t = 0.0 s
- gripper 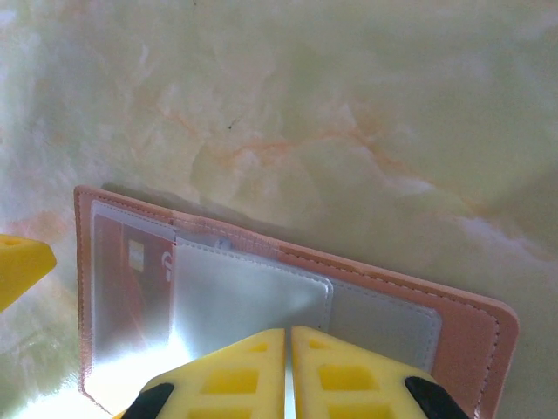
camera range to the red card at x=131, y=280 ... 13.4 cm
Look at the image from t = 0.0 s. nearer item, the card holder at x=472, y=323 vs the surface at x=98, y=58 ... the card holder at x=472, y=323
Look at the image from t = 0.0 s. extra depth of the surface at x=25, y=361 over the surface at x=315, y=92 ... 12.0 cm
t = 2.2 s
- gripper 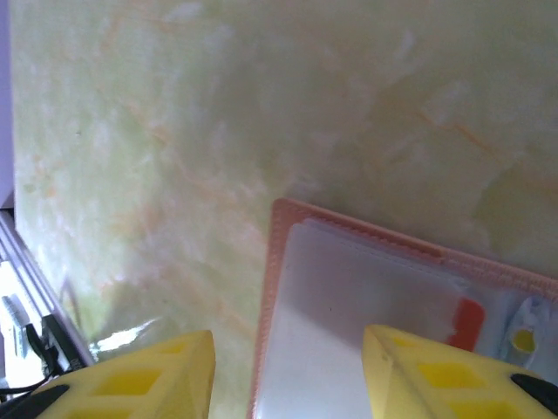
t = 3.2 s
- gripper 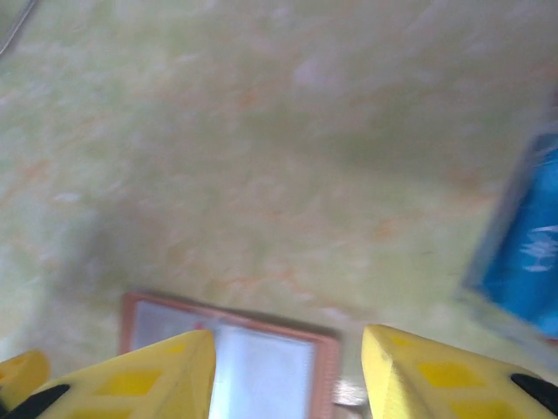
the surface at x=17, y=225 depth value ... 29.7 cm
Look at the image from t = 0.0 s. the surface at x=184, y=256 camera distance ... 11.7 cm
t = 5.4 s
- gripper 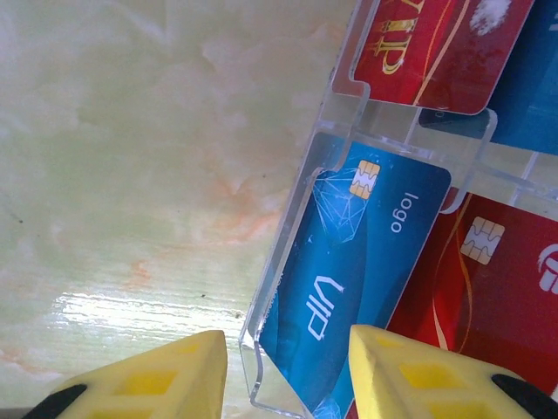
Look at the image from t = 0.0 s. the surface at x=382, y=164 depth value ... 8.4 cm
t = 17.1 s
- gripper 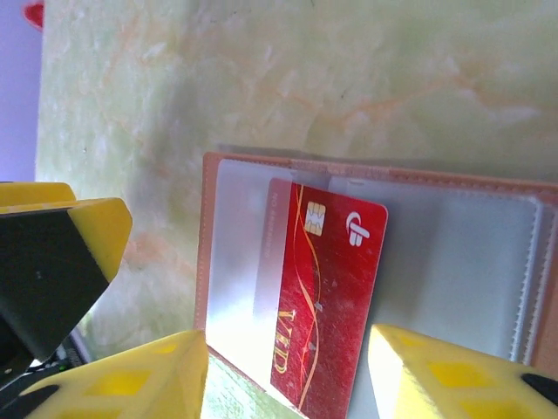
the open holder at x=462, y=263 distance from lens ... 9.7 cm
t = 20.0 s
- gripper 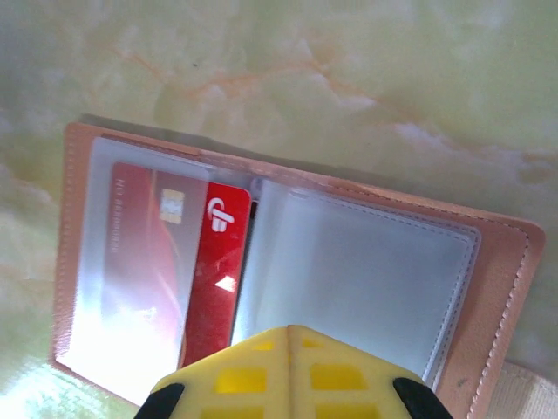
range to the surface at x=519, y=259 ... 9.3 cm
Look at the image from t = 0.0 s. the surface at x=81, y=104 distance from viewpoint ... 14.5 cm
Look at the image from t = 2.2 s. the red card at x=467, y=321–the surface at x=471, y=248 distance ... 1.9 cm
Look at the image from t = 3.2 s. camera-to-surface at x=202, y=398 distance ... 8.1 cm
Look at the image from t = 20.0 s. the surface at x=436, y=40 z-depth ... 9.4 cm
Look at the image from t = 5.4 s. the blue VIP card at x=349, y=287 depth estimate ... 10.4 cm
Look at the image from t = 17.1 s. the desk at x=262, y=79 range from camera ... 15.6 cm
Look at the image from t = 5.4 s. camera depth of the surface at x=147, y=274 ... 13.6 cm
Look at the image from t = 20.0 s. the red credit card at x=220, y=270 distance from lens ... 11.5 cm
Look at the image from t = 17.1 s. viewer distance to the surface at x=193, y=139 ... 19.5 cm
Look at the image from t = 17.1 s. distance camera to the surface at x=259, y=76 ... 15.7 cm
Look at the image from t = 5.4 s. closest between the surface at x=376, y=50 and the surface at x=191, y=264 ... the surface at x=376, y=50
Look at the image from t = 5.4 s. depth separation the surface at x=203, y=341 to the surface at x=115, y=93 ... 3.7 cm
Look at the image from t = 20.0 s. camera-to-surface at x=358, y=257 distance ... 10.3 cm
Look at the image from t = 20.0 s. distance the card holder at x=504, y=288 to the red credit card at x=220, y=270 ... 8.6 cm
